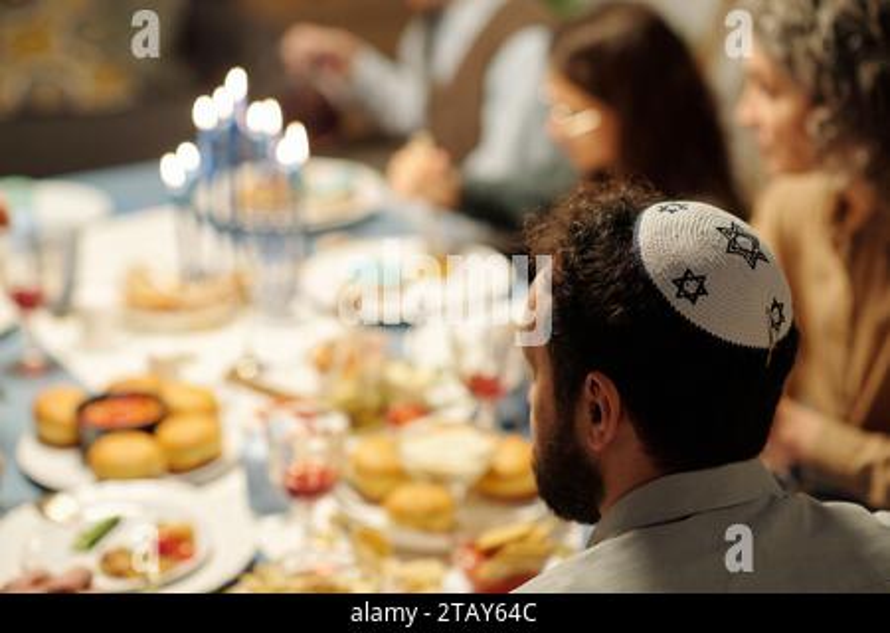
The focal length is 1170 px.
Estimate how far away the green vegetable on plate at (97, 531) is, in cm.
152.4
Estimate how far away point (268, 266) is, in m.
2.27
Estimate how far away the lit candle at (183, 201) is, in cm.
226.8
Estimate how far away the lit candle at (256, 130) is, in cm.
243.4
